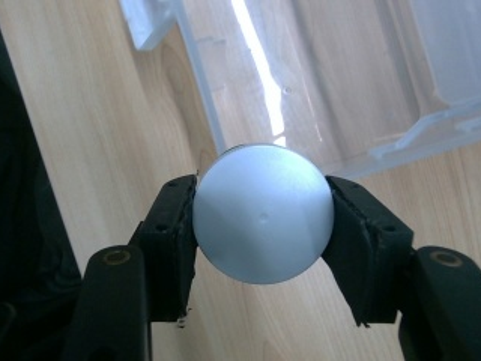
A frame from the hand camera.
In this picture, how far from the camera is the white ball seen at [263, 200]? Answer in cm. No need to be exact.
9 centimetres

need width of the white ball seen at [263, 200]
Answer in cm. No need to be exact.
4 centimetres

